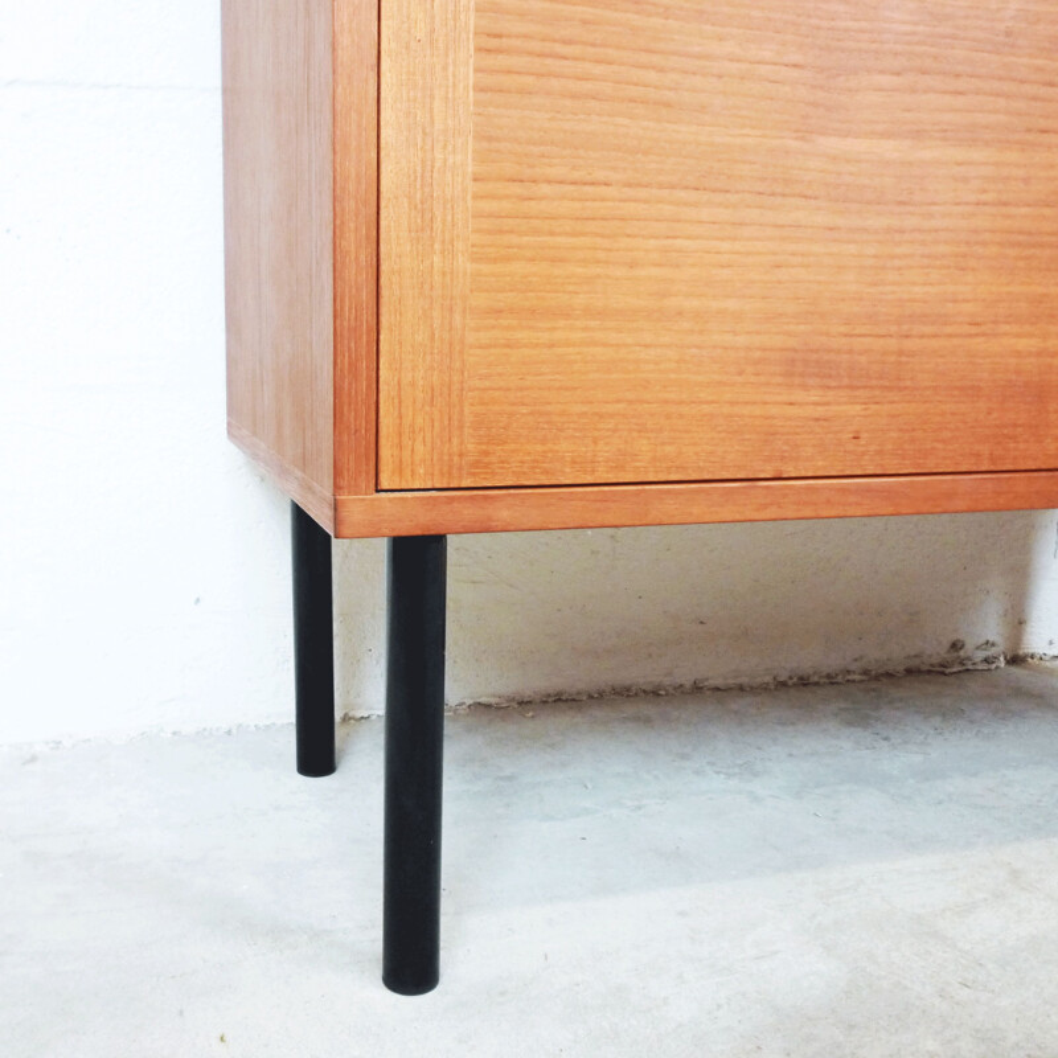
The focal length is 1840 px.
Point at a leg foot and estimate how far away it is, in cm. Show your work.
Location: (414, 766)
Opposite edges: (410, 992), (418, 540)
Size in pixels = sqrt((418 - 410)^2 + (992 - 540)^2) = 452 px
Real size: about 21.5 cm
Distance = focal length * real size / size in pixels = 1840 * 21.5 / 452 = 87.5 cm
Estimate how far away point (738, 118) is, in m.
0.851
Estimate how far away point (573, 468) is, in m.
0.854
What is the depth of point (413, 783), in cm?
87.7
